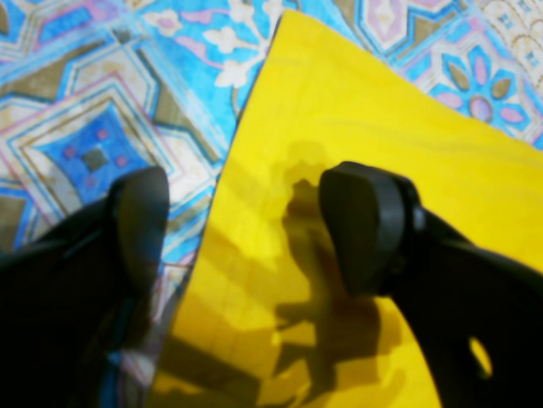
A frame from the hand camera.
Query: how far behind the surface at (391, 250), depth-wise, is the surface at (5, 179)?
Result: by 2.8 centimeters
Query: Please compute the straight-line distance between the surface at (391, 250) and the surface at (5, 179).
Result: The distance is about 12.7 centimeters.
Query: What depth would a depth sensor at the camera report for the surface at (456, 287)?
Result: 6.7 centimeters, roughly.
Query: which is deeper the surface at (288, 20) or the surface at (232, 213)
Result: My answer is the surface at (288, 20).
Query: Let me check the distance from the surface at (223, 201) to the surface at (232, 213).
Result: Estimated: 0.6 centimeters.
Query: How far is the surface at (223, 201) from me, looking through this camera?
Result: About 12.0 centimeters.
